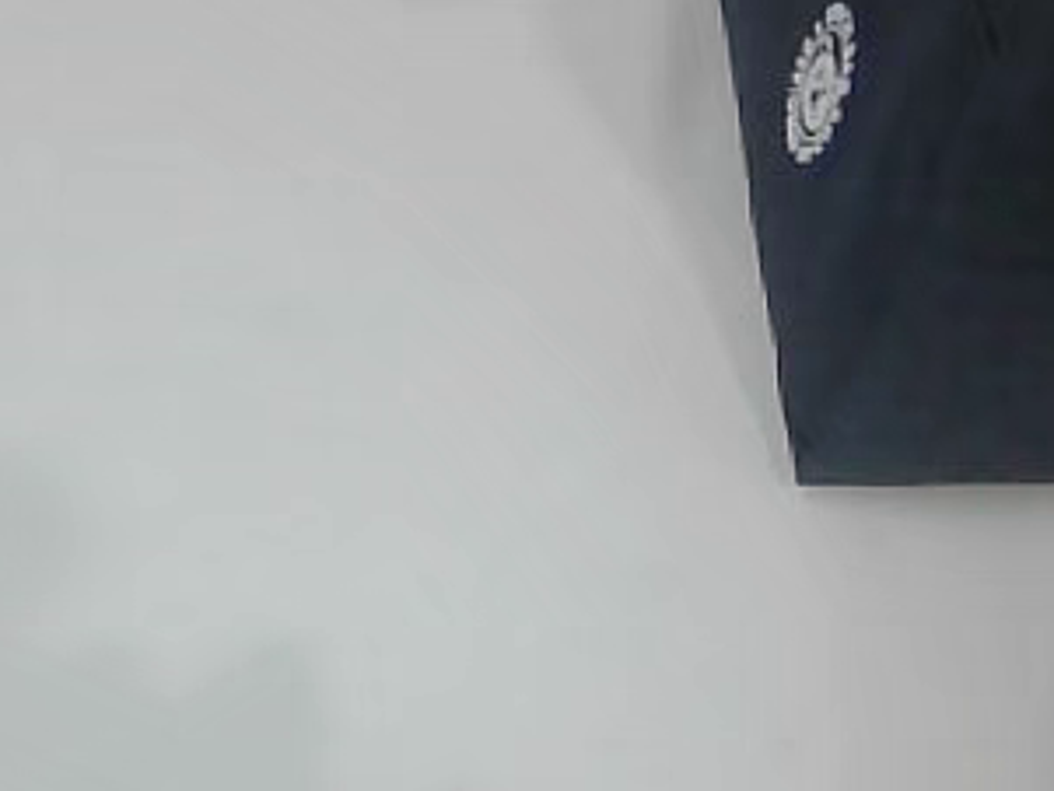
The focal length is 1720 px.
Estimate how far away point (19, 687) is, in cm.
42.1
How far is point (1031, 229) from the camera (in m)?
0.36
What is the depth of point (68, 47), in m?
0.55
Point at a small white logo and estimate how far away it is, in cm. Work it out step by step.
Pixel: (824, 61)
Edge pixels: (804, 163), (838, 6)
Apparent span = √((838 - 804)² + (163 - 6)²) = 161 px
Real span ≈ 3.8 cm
Distance = focal length · real span / apparent span = 1720 · 3.8 / 161 = 40.6 cm
